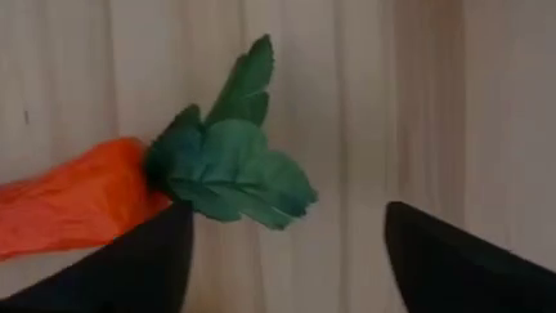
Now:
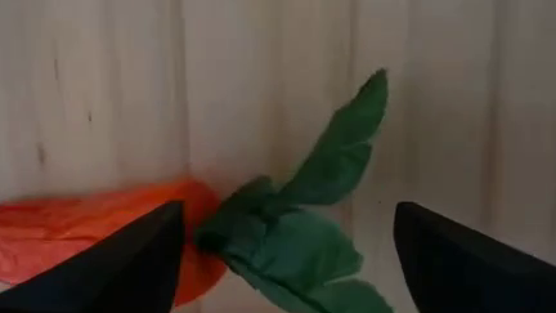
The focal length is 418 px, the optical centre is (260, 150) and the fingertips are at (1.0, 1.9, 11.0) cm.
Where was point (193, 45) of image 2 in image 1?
[119, 41]
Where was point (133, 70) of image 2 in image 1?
[67, 67]
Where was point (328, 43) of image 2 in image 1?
[225, 29]
